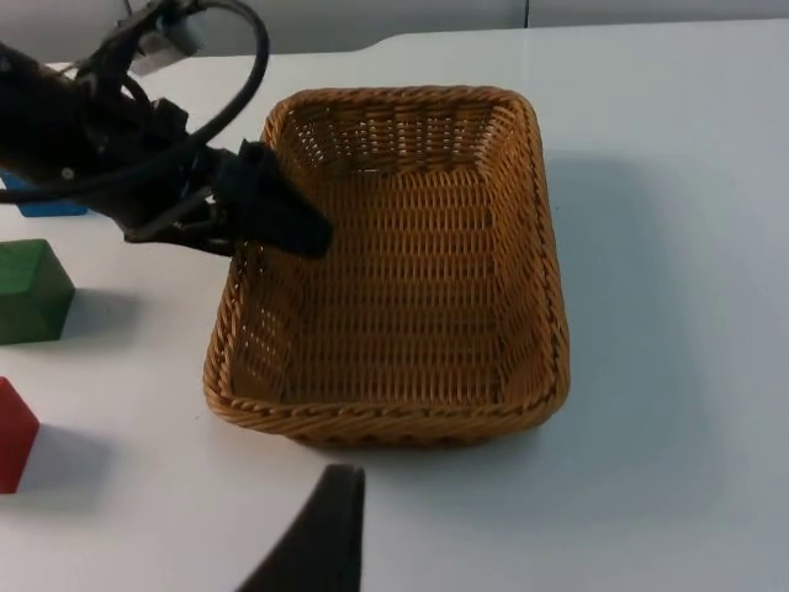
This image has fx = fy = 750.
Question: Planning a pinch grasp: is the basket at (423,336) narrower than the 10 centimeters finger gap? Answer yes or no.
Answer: no

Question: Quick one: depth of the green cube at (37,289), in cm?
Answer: ~48.7 centimeters

